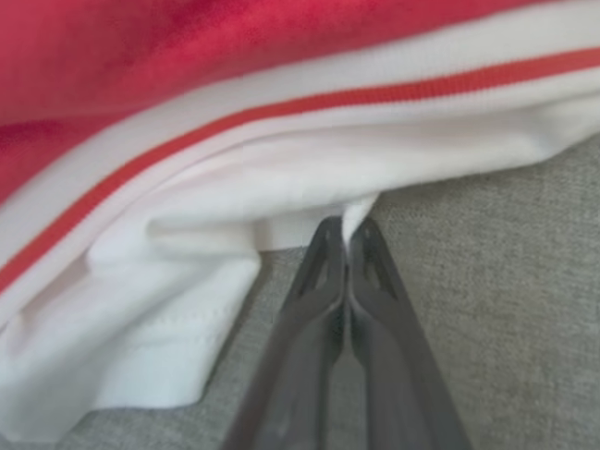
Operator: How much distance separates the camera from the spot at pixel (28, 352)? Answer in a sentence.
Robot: Measured from the camera, the spot at pixel (28, 352) is 8.8 centimeters away.
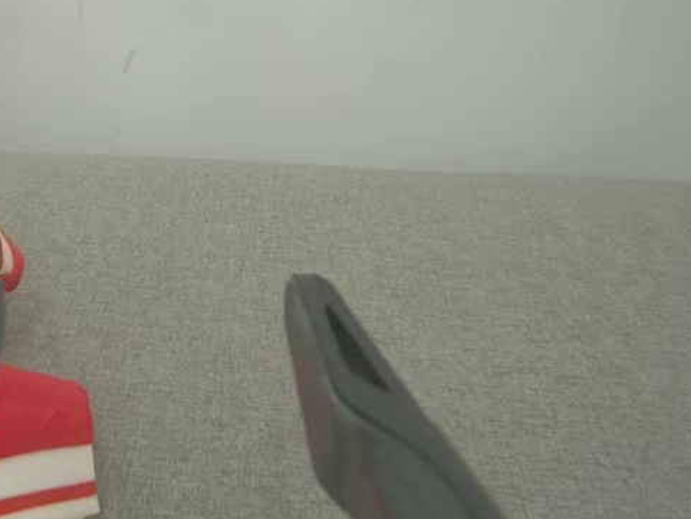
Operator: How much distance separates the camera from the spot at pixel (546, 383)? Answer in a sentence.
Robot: Measured from the camera, the spot at pixel (546, 383) is 25.0 centimeters away.
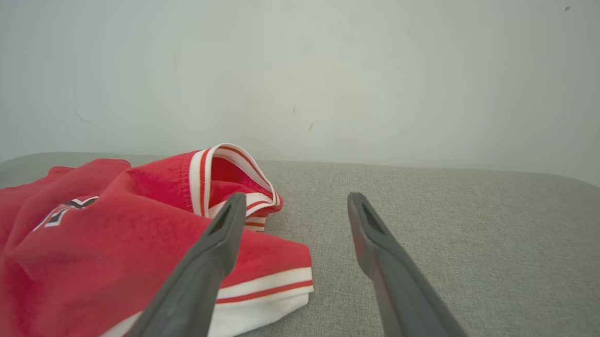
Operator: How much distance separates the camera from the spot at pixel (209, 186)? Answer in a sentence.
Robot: Measured from the camera, the spot at pixel (209, 186) is 18.8 centimeters away.
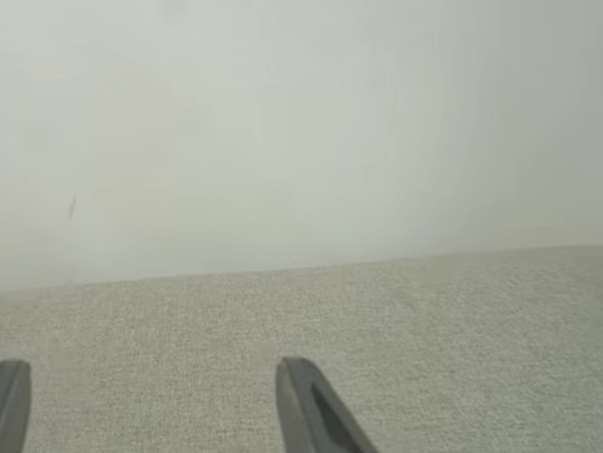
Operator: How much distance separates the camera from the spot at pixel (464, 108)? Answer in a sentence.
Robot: Measured from the camera, the spot at pixel (464, 108) is 52.3 centimeters away.
